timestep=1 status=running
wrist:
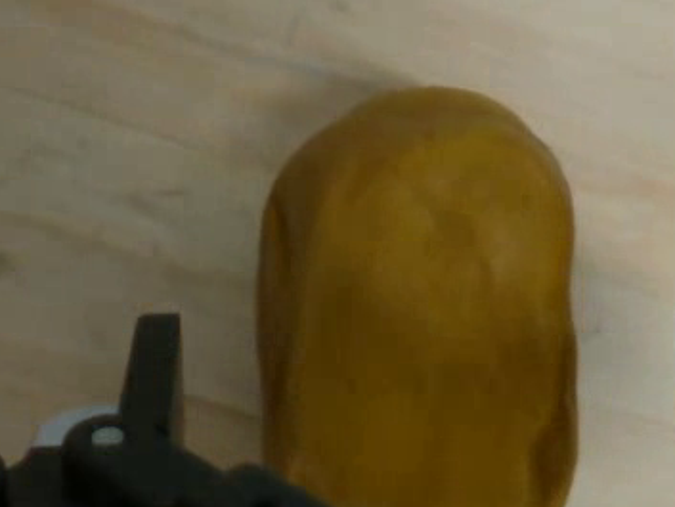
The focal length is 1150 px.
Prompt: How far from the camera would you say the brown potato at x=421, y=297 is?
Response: I'd estimate 8 inches.

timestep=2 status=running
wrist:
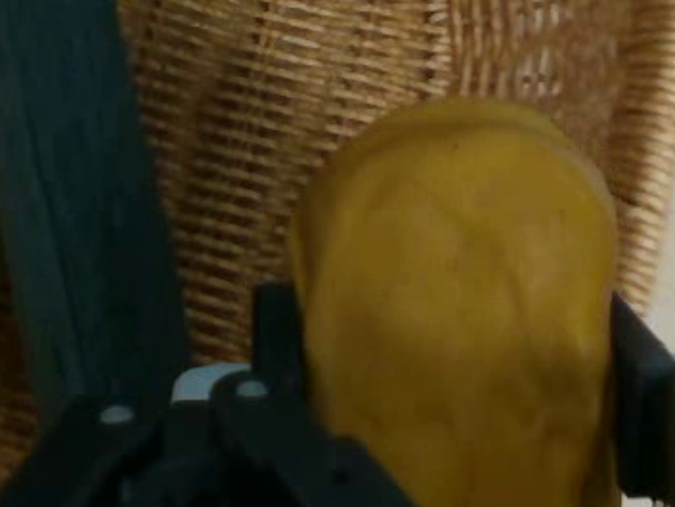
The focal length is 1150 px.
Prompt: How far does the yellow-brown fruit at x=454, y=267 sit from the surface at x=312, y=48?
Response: Just about 7 inches.

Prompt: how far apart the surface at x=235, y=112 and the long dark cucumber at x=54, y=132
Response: 3 inches or so.

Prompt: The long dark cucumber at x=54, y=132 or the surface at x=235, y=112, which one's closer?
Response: That's the long dark cucumber at x=54, y=132.

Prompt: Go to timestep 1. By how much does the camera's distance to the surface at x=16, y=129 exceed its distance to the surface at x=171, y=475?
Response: Roughly 4 inches farther from the camera.

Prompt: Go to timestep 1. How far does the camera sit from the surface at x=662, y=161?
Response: The depth is 10 inches.

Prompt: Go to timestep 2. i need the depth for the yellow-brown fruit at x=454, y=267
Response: Close to 6 inches.

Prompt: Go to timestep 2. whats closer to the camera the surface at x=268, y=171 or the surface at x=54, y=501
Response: The closer one is the surface at x=54, y=501.

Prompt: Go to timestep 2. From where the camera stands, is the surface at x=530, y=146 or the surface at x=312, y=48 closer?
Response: I'd say the surface at x=530, y=146.

